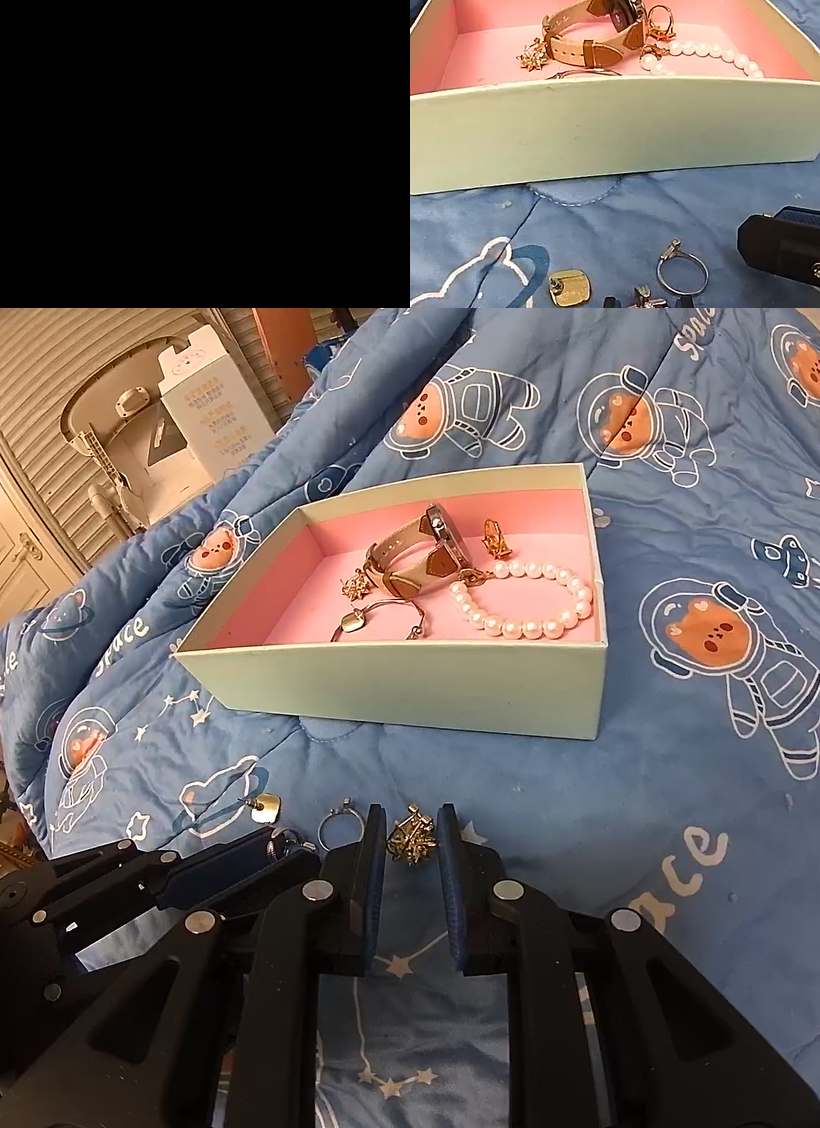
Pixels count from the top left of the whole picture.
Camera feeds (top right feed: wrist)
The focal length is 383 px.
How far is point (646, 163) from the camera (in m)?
0.161
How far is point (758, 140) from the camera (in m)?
0.164
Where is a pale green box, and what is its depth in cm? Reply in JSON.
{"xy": [601, 138], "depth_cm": 14.4}
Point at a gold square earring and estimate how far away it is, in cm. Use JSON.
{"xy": [570, 289], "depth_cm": 12.7}
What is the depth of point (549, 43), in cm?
20.2
